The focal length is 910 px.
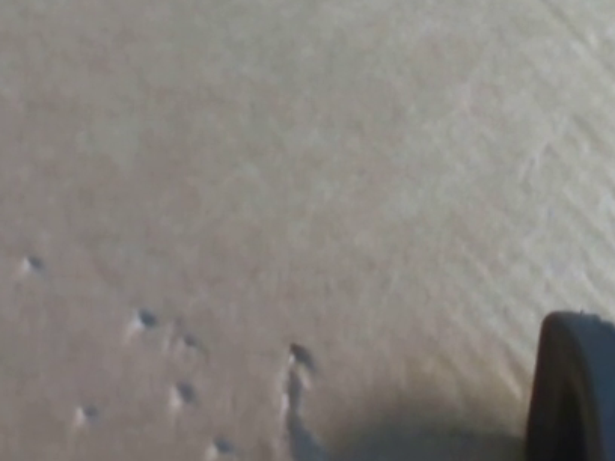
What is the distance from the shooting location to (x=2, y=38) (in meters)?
0.142

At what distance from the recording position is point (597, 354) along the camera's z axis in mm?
106

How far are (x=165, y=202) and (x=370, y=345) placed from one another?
0.119 feet

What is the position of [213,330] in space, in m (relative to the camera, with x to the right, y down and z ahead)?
(-0.013, 0.014, 0.127)

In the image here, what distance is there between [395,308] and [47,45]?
68 mm

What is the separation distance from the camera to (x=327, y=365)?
0.127 metres

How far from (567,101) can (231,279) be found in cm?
6.7

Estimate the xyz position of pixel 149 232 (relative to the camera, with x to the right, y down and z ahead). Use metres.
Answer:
(-0.023, 0.000, 0.131)

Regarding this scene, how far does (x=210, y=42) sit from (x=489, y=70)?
47mm

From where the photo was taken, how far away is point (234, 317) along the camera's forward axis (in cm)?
12.8

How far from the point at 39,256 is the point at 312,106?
0.049m

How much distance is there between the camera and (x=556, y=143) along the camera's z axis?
15.2 cm

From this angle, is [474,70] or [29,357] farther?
[474,70]

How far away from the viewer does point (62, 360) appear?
0.398 feet

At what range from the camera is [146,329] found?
12.5 cm

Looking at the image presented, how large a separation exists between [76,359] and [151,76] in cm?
4.8

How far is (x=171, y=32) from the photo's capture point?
148mm

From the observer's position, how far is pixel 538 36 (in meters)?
0.161

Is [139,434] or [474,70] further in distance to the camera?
[474,70]

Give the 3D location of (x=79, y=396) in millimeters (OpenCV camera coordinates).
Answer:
(-30, 22, 120)
